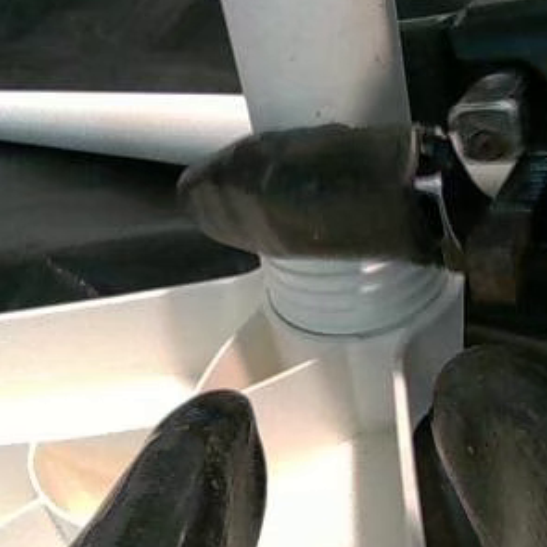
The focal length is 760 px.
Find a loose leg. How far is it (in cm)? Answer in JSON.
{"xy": [95, 125], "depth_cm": 35.6}
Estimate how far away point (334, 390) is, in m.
0.176
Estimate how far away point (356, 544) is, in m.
0.161
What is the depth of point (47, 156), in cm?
38.0
